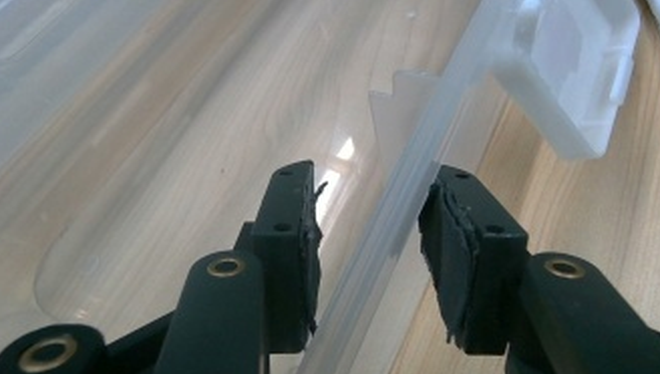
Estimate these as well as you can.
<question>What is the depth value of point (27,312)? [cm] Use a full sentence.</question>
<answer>Point (27,312) appears at a camera distance of 20.1 cm.</answer>
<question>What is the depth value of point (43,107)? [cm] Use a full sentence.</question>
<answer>Point (43,107) appears at a camera distance of 27.9 cm.</answer>
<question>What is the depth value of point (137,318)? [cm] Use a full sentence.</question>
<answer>Point (137,318) appears at a camera distance of 18.8 cm.</answer>
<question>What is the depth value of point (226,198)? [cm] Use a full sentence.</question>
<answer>Point (226,198) appears at a camera distance of 21.4 cm.</answer>
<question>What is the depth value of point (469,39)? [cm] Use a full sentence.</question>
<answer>Point (469,39) appears at a camera distance of 10.4 cm.</answer>
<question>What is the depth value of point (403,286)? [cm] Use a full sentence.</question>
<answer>Point (403,286) appears at a camera distance of 17.3 cm.</answer>
